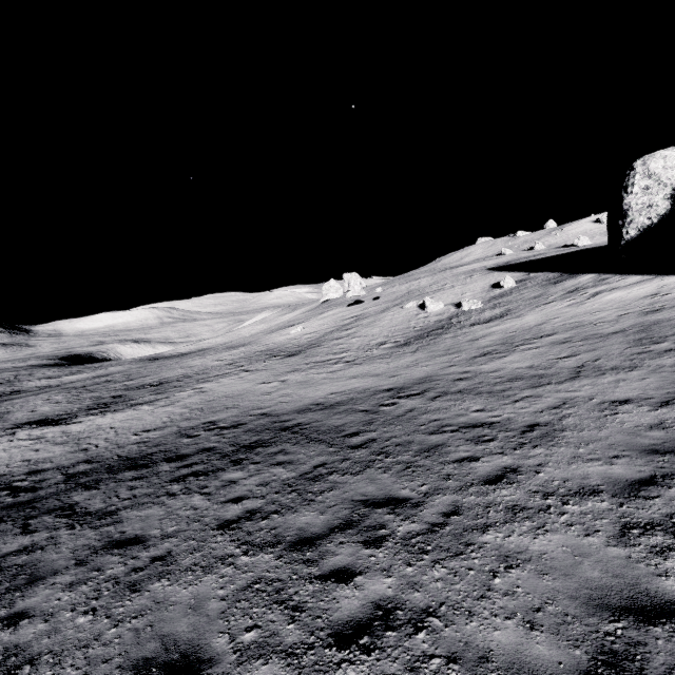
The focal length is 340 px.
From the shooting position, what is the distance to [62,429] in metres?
22.3

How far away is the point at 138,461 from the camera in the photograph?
13234 millimetres

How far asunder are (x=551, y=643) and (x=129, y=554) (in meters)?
7.69

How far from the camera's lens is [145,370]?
51781 millimetres

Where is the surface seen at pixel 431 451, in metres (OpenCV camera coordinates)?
(2.44, 2.96, 8.73)

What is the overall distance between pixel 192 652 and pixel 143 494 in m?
6.72

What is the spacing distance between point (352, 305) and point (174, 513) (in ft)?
161

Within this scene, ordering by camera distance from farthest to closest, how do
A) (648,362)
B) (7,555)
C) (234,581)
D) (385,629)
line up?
(648,362) → (7,555) → (234,581) → (385,629)

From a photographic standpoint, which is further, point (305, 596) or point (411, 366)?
point (411, 366)

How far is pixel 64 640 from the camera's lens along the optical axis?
5.21 meters

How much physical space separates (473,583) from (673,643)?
2.02m

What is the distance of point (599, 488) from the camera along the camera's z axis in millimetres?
5984

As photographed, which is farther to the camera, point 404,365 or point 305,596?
point 404,365

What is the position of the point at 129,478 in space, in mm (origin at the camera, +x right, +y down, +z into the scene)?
(-7180, 4853, 11633)

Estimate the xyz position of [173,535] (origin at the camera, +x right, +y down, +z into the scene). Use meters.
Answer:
(-3.66, 4.41, 7.53)

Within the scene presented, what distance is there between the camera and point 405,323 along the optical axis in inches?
1251

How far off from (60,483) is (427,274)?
61.9 metres

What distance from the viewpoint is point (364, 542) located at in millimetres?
6004

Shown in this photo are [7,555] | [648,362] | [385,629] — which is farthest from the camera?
[648,362]

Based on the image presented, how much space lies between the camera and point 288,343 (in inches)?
1622

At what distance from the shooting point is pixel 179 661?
4469 mm

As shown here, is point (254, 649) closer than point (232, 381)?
Yes

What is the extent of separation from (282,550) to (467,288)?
115ft
